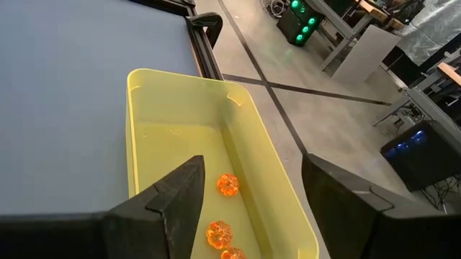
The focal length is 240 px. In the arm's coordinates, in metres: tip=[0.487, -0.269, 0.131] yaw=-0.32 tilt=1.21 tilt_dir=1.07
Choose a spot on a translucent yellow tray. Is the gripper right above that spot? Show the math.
Translucent yellow tray: pixel (166, 108)
Going straight down, the gripper lands at: (172, 254)
Gap right in the picture ≈ -0.041 m
Gap up in the picture ≈ 0.132 m
Picture right, in the arm's axes = (cos(yaw), sin(yaw)) = (cos(-0.32), sin(-0.32)) = (0.949, -0.315)
Picture up, in the arm's axes = (-sin(yaw), cos(yaw)) = (0.315, 0.949)
Move = gap right × picture right + gap up × picture up = -0.041 × (0.949, -0.315) + 0.132 × (0.315, 0.949) = (0.003, 0.138) m
New position = tip + move = (0.487, -0.269) + (0.003, 0.138) = (0.490, -0.131) m
Distance to move = √(0.003² + 0.138²) = 0.138 m
Lined up (within 0.02 m)? 0.138 ≥ 0.02, so no
